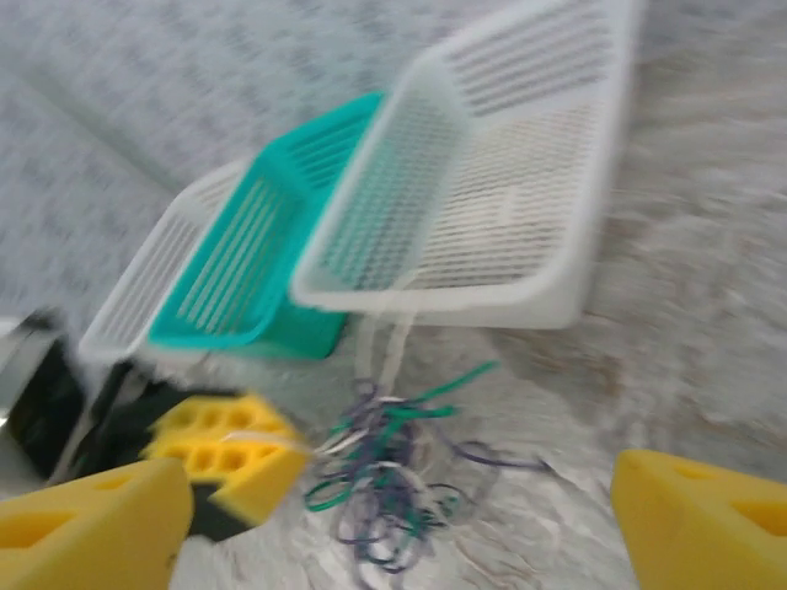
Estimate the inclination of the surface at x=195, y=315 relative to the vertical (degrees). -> 10°
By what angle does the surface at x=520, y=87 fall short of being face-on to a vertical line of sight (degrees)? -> 76°
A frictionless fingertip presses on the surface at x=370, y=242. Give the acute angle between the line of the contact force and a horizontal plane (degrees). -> 15°
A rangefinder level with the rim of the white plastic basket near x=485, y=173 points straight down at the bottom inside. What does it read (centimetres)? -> 9.9 centimeters
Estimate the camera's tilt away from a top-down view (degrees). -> 53°
